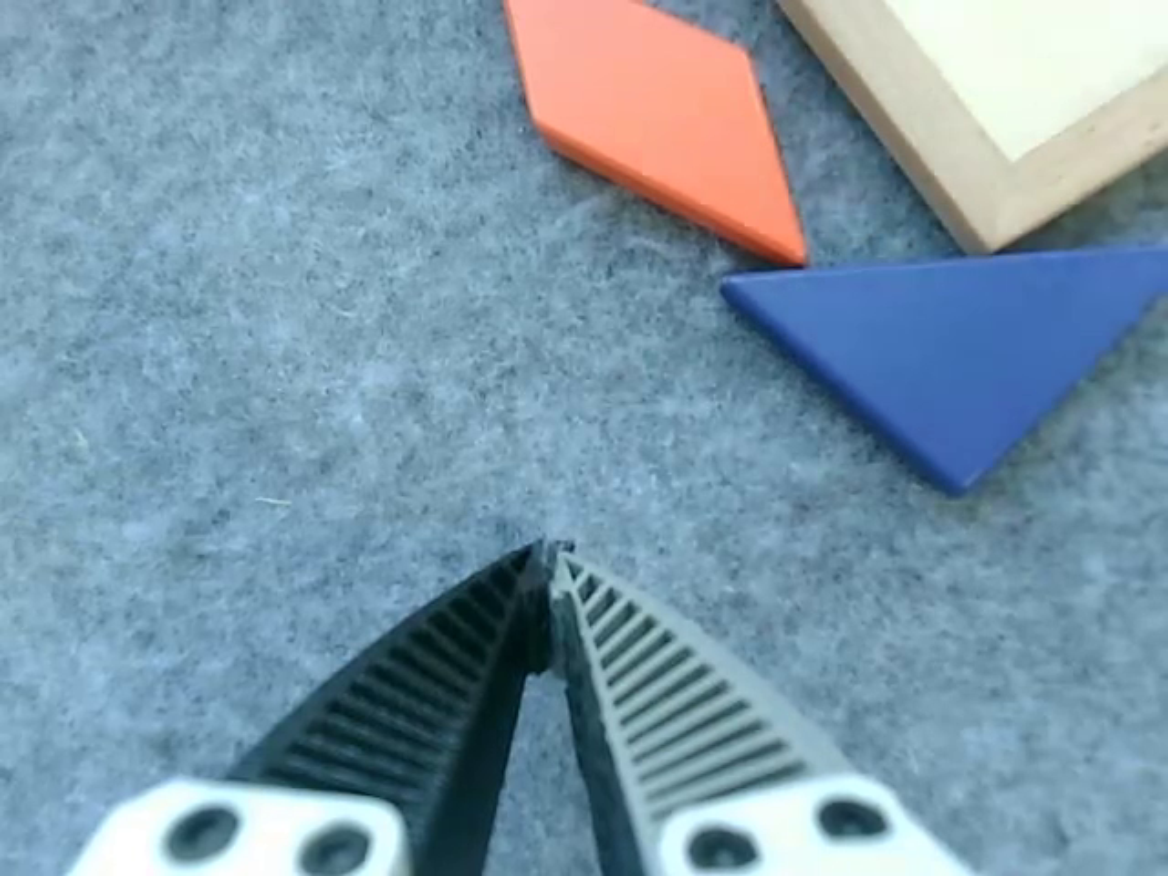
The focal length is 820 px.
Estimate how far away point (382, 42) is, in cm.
14.9
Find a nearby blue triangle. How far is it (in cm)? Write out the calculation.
Pixel: (966, 358)
Edge pixels: (943, 259), (960, 492)
Apparent size = √((960 − 943)² + (492 − 259)²) = 234 px
Physical size ≈ 3.4 cm
Depth = focal length × physical size / apparent size = 820 × 3.4 / 234 = 11.9 cm
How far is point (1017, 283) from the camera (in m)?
0.119
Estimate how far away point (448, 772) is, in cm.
8.3
